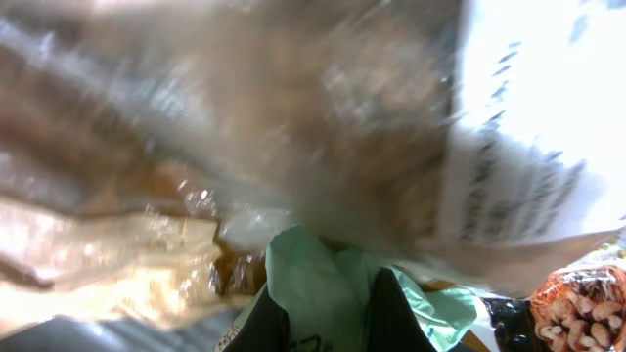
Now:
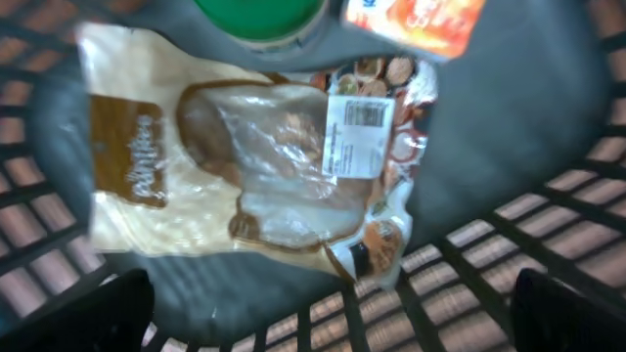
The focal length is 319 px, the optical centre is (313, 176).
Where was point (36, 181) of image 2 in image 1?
out of view
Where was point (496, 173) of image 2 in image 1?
out of view
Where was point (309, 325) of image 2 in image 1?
out of view
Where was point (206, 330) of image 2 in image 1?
out of view
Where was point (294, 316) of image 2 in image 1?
out of view
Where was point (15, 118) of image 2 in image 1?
out of view
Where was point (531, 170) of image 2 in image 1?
out of view
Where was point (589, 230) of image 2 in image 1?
out of view
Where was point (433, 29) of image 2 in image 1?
out of view
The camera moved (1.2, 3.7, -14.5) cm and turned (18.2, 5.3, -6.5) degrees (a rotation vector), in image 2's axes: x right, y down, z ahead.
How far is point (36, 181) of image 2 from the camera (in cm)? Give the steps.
In image 1: out of view, so can't triangulate
Depth by eye ≈ 21.2 cm
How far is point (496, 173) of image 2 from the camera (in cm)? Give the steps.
In image 1: out of view, so can't triangulate
Depth by eye ≈ 22.1 cm
